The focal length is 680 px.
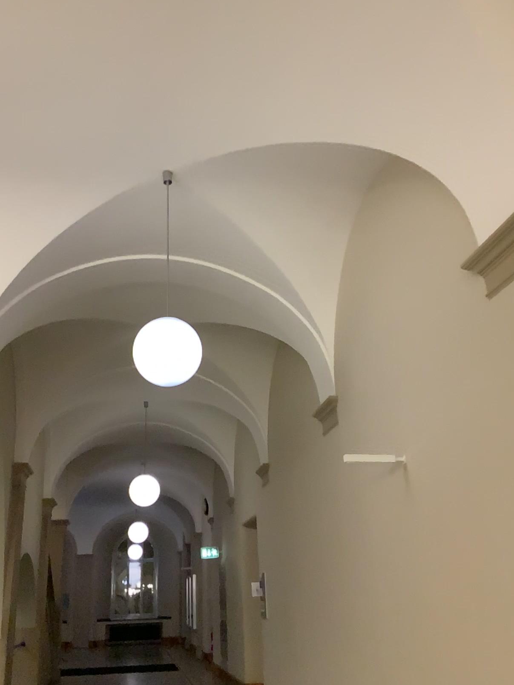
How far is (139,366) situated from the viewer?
15.5 ft

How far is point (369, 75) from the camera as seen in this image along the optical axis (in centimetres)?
393

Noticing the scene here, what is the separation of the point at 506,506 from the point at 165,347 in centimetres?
233

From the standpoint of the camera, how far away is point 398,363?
4.88 meters

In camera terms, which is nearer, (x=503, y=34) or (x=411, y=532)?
(x=503, y=34)

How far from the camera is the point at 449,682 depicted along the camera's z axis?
159 inches

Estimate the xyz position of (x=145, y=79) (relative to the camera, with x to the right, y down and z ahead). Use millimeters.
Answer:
(-716, -1700, 4347)

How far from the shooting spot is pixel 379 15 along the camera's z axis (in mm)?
3591

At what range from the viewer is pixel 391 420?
4.96 meters

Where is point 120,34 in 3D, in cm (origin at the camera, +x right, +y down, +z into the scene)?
(-81, -183, 398)

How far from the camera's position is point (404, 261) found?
189 inches

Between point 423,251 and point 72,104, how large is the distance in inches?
100

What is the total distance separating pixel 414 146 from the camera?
4146 millimetres

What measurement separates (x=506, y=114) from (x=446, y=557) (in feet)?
8.36

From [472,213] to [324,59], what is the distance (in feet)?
4.08

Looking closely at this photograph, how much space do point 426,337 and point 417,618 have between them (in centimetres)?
181

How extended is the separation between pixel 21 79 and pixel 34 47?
29 centimetres

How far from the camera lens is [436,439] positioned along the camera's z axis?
4311 millimetres

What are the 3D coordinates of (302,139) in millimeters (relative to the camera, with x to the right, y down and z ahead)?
(316, -1409, 4716)
